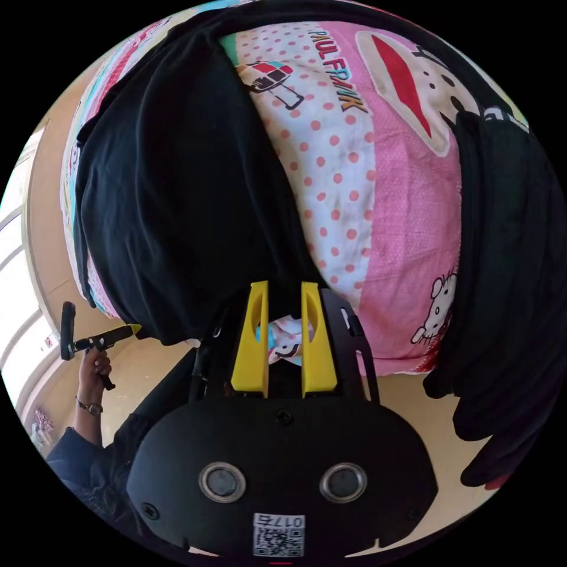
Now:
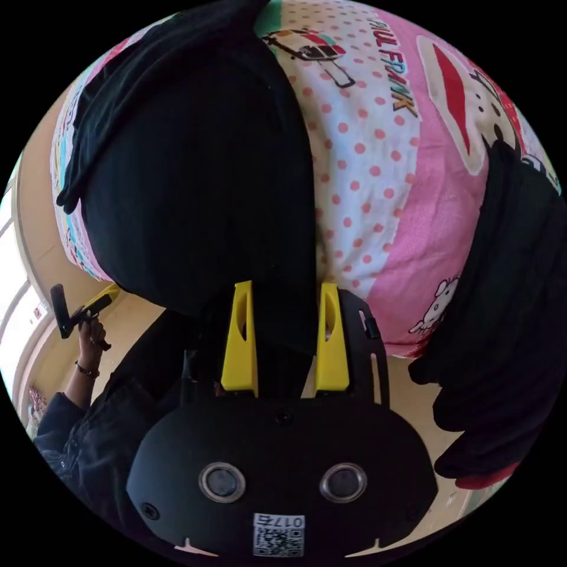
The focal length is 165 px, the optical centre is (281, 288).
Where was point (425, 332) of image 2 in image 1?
[432, 340]
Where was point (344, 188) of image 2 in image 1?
[313, 202]
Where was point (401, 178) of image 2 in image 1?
[363, 177]
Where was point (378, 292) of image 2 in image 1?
[368, 301]
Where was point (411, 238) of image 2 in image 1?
[389, 238]
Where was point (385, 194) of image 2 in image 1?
[351, 197]
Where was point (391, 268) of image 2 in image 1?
[375, 273]
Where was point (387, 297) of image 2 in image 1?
[377, 305]
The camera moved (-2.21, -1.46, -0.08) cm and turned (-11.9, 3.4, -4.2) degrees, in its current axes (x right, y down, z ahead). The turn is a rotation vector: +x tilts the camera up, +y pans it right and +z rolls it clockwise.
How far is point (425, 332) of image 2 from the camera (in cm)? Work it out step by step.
Same point in image 1: (432, 340)
Lens distortion: too large to triangulate
Depth by eye ≈ 15.0 cm
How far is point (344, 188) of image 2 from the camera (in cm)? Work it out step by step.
Same point in image 1: (313, 202)
Lens distortion: too large to triangulate
Depth by eye ≈ 10.1 cm
